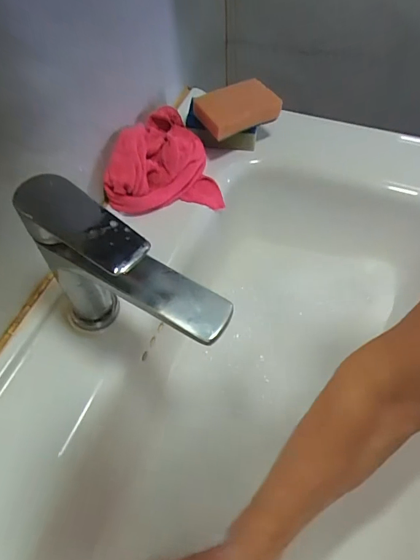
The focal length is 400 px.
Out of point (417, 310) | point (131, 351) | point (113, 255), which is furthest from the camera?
point (131, 351)

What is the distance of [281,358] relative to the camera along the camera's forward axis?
504 millimetres

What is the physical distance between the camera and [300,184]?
585mm

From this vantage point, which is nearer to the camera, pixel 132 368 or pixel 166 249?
pixel 132 368

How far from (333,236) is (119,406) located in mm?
373

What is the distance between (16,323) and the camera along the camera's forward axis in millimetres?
413

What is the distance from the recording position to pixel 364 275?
55.6 centimetres

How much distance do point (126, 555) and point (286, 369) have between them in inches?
10.42

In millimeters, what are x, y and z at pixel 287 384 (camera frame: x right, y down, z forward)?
(94, 127, 485)

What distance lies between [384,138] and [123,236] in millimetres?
451

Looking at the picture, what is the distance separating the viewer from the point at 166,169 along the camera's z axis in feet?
1.62

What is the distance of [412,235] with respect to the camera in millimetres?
535

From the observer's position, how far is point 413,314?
0.931ft

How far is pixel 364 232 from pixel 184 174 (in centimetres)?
26.3

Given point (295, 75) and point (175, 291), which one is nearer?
point (175, 291)

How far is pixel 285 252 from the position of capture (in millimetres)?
605

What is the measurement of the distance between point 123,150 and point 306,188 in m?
0.27

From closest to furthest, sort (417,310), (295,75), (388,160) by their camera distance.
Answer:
1. (417,310)
2. (388,160)
3. (295,75)

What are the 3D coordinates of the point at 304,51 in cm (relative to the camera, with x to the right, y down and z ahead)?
(16.1, -38.8, 68.1)

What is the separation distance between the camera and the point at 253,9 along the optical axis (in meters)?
0.66

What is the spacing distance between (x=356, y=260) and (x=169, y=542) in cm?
42.2

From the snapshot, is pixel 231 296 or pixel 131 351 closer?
pixel 131 351

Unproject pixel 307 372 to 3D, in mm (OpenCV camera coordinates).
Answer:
(120, 113, 490)
